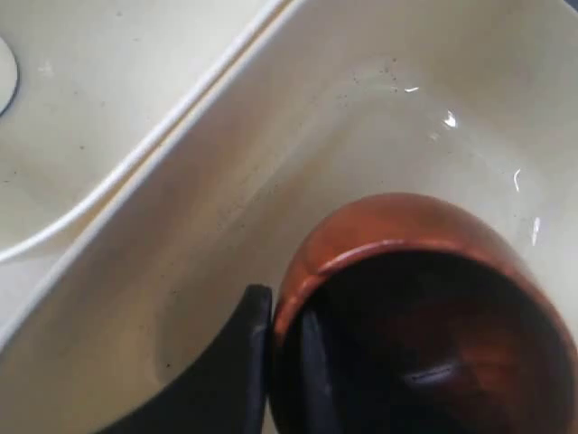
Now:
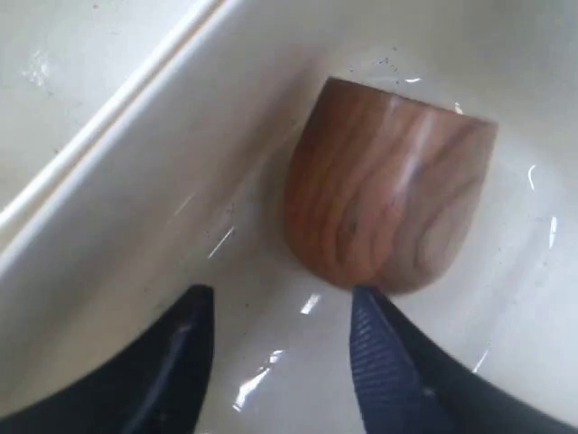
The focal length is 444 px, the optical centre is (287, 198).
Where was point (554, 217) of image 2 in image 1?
[537, 217]
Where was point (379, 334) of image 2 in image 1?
on the gripper
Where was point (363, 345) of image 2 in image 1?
on the gripper
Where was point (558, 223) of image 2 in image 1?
[541, 224]
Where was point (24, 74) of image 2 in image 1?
[52, 77]
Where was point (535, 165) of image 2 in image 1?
[519, 170]
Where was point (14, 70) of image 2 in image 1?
[43, 73]
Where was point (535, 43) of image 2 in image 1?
[520, 59]
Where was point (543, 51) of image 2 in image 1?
[527, 66]
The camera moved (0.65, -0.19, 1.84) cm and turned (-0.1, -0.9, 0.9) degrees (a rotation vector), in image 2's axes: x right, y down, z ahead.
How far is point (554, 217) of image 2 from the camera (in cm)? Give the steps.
In image 1: (537, 217)
Lens distortion: small
Without the rotation = (537, 217) rotated by (0.1, 0.9, -0.9) degrees = (547, 212)
Shift in x = 547 - 554 = -7 px, too small to triangulate
Estimated depth ≈ 22.1 cm
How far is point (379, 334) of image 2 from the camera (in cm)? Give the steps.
In image 1: it moves with the camera, so can't triangulate
Estimated depth ≈ 9.4 cm
